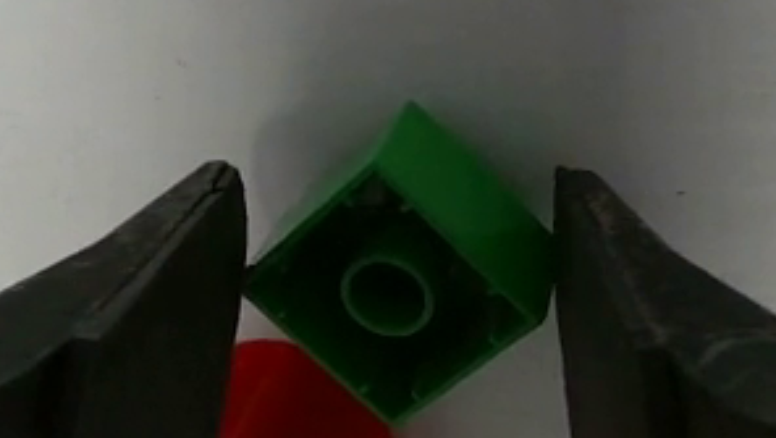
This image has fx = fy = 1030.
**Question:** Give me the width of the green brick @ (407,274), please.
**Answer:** 3.7 cm.

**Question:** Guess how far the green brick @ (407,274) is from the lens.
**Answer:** 15.1 cm.

